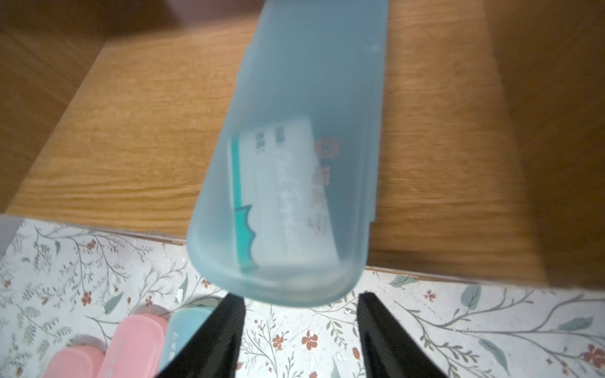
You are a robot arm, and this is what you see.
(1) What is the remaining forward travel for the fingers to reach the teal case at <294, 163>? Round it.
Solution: 0.02 m
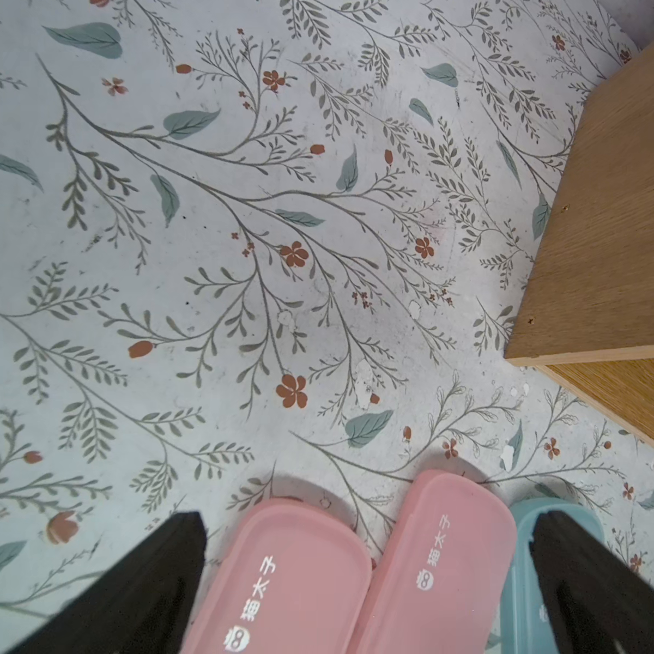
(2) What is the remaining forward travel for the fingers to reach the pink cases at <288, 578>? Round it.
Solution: 0.04 m
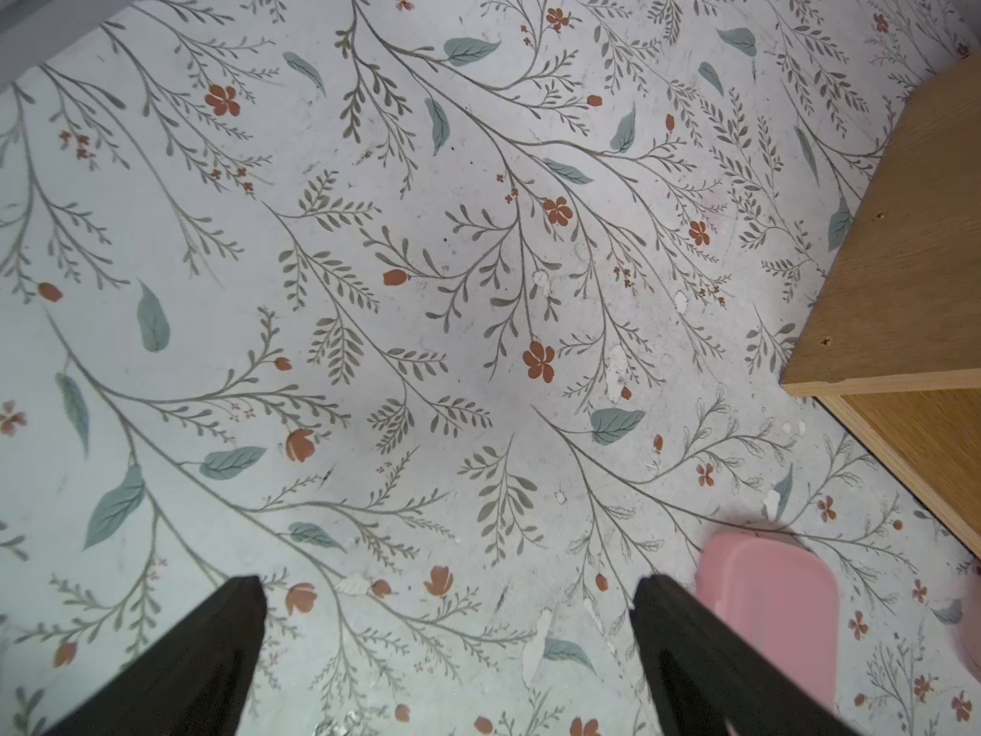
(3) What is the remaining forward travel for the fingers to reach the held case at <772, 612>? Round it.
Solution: 0.07 m
